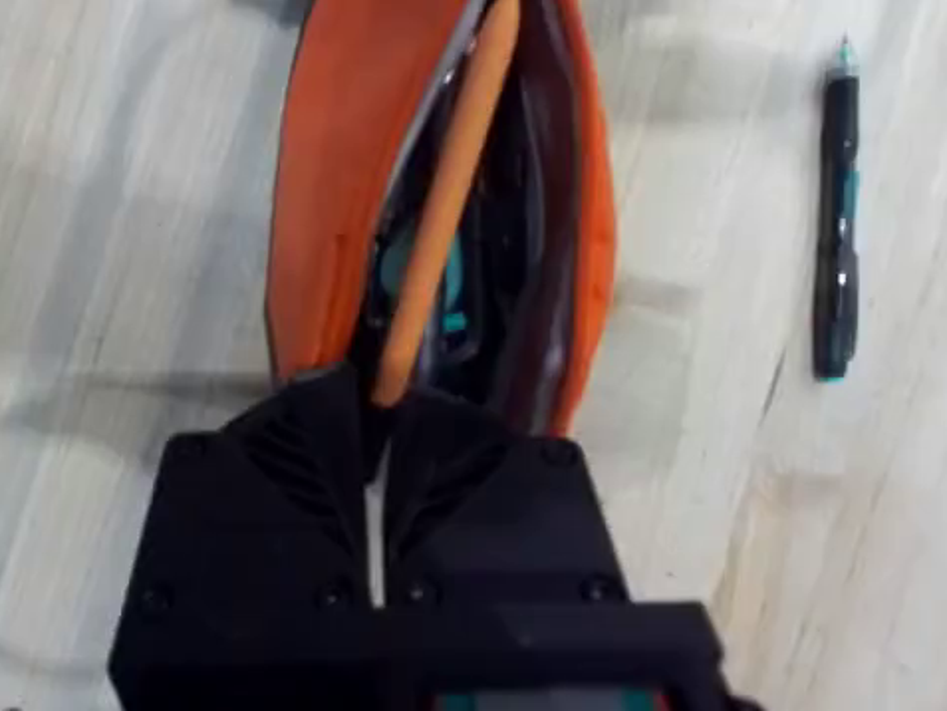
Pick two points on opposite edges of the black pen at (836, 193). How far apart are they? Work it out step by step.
Actual size ~ 13.9 cm
Opposite edges: (834, 378), (839, 56)
Size in pixels = sqrt((839 - 834)**2 + (378 - 56)**2) = 322 px
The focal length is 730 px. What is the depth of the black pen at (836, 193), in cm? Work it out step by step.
Depth = focal length * actual size / size in pixels = 730 * 13.9 / 322 = 31.5 cm
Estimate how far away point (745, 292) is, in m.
0.312
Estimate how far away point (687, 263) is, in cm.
30.7
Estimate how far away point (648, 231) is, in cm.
30.4
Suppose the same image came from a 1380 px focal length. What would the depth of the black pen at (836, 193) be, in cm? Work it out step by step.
Depth = focal length * actual size / size in pixels = 1380 * 13.9 / 322 = 59.6 cm
